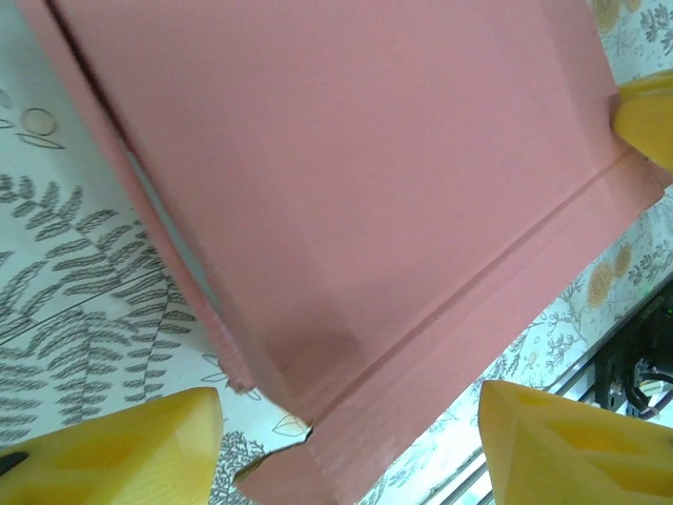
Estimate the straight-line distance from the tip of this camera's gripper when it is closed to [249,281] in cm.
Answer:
3.7

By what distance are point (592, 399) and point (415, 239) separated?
339mm

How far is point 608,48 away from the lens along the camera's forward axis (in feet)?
0.889

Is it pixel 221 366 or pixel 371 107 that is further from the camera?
pixel 221 366

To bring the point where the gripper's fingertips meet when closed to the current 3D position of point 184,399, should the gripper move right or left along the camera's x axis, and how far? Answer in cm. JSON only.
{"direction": "left", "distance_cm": 3.4}

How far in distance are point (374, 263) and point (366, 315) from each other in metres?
0.014

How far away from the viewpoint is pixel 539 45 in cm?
15.9

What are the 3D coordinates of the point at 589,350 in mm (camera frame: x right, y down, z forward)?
(208, 81, 339)

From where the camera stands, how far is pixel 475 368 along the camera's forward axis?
12.9 cm

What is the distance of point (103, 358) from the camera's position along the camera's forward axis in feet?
0.425

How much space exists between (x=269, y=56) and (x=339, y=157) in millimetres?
31

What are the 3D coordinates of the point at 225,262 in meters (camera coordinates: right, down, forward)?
(-0.027, 0.002, 0.097)

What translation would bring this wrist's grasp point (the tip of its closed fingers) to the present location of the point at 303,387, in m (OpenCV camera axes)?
(-0.011, 0.000, 0.010)

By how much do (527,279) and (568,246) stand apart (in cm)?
2.8

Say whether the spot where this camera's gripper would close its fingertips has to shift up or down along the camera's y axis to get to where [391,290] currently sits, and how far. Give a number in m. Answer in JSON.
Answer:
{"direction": "up", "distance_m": 0.024}

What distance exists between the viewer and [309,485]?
0.344ft

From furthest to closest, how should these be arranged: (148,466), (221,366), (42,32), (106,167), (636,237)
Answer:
1. (636,237)
2. (221,366)
3. (106,167)
4. (42,32)
5. (148,466)

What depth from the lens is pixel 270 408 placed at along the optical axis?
169mm

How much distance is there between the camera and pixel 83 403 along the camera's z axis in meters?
0.128

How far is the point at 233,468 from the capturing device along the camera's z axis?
0.537ft

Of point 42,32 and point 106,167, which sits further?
point 106,167

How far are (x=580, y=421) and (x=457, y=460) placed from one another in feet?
0.694

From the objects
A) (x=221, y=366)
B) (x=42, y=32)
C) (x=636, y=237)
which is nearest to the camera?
(x=42, y=32)

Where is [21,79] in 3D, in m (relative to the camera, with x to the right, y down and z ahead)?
(-0.084, -0.046, 0.107)

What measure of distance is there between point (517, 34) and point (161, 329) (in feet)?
0.552

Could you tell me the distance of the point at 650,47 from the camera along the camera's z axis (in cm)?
30.5

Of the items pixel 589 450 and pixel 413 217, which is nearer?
pixel 589 450
